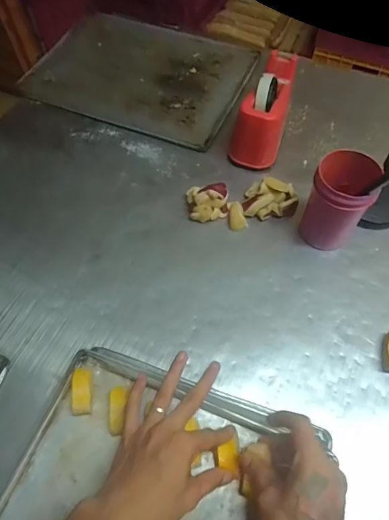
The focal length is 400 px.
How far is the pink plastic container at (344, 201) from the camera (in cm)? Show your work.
Opposite edges: (355, 150), (326, 250)
True size ≈ 15.9 cm
Size in pixels = √((355 − 326)² + (250 − 150)²) = 104 px
Distance = focal length × true size ÷ size in pixels = 400 × 15.9 ÷ 104 = 61.2 cm
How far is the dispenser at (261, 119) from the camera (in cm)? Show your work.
Opposite edges: (280, 52), (247, 168)
True size ≈ 22.0 cm
Size in pixels = √((280 − 247)² + (168 − 52)²) = 121 px
Distance = focal length × true size ÷ size in pixels = 400 × 22.0 ÷ 121 = 72.7 cm
